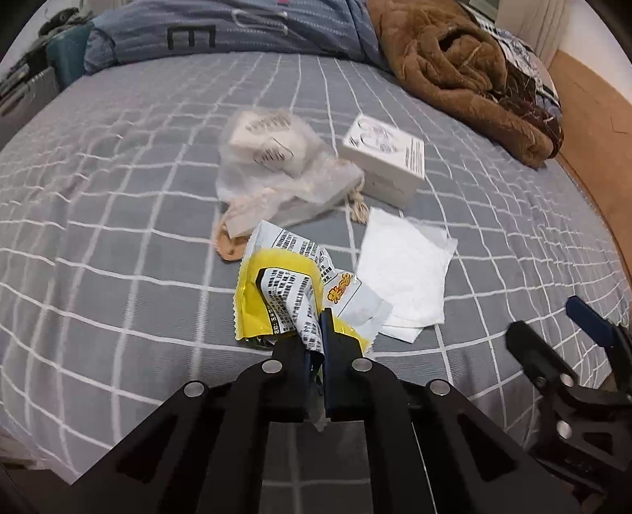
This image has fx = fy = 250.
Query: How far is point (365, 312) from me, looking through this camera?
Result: Around 14.5 cm
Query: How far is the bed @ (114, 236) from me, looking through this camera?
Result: Around 13.7 cm
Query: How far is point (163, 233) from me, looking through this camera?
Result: Around 15.0 cm
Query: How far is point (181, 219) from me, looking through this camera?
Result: Around 16.0 cm
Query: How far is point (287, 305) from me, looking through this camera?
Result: Around 9.9 cm
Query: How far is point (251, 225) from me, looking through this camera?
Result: Around 15.8 cm
